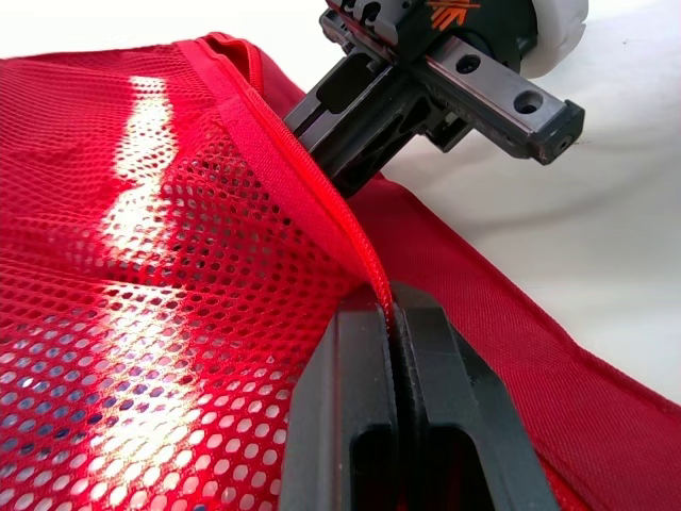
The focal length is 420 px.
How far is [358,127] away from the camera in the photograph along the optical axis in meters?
0.125

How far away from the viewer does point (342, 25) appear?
142 mm

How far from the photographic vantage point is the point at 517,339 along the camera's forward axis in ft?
0.363

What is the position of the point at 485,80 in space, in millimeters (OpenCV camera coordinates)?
(36, -44, 103)

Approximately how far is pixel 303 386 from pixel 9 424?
0.256 feet

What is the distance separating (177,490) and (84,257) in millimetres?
78

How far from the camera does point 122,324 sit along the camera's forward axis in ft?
0.361

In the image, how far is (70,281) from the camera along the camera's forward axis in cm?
12.2

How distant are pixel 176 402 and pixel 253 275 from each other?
0.037m

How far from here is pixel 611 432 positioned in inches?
3.63

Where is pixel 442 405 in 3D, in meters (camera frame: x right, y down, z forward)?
(0.014, 0.021, 0.059)

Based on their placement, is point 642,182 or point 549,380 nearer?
point 549,380

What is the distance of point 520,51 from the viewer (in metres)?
0.126

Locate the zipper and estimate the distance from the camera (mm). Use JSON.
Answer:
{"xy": [309, 181], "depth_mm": 106}

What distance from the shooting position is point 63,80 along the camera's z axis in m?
0.210

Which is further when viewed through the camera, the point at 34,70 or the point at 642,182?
the point at 34,70

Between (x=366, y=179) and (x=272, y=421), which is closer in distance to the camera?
(x=272, y=421)

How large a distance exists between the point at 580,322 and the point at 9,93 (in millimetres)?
261
